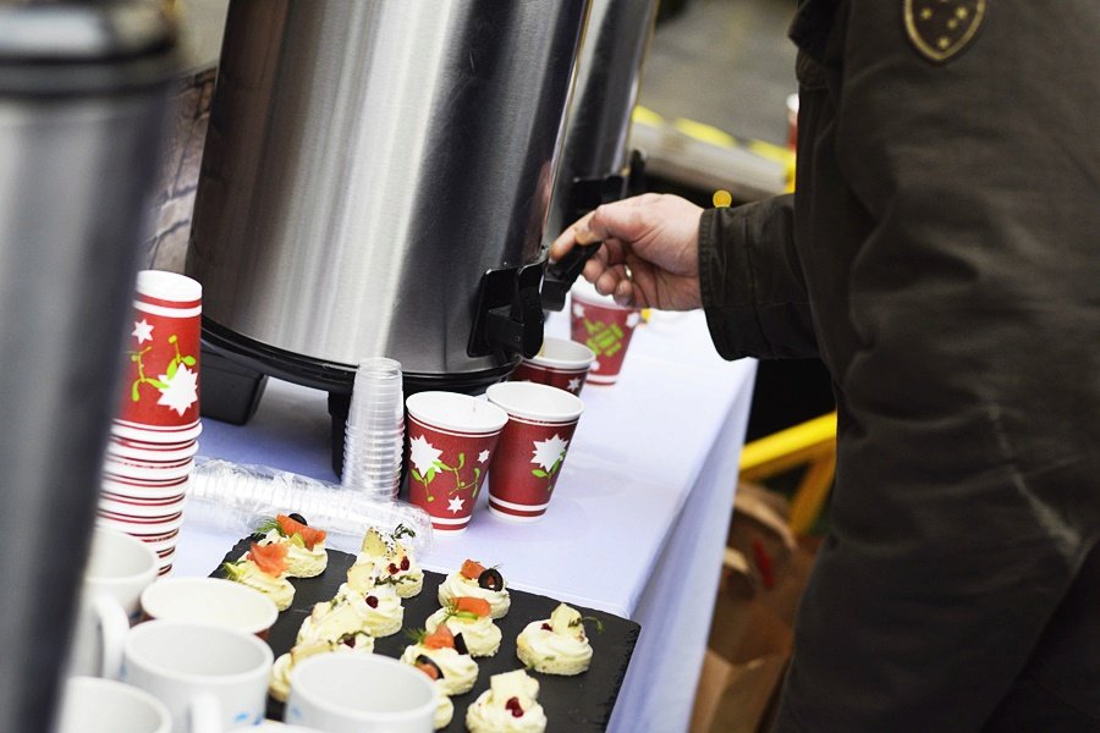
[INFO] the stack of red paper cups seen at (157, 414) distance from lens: 121.9 centimetres
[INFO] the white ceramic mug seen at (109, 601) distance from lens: 104.7 centimetres
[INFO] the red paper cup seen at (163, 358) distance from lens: 122.4 centimetres
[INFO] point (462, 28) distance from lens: 138.5 centimetres
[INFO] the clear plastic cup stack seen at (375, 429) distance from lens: 142.3 centimetres
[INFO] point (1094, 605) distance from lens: 121.1 centimetres
